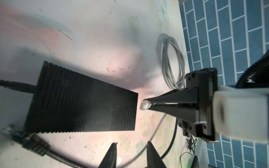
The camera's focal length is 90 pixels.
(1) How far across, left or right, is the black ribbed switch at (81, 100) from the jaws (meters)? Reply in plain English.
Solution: Lining my fingers up with the black ribbed switch at (81, 100) takes a sideways move of 0.060 m to the left.
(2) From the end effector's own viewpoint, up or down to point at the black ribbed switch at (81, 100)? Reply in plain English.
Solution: To face the black ribbed switch at (81, 100) head-on, the arm should shift in its camera frame up.
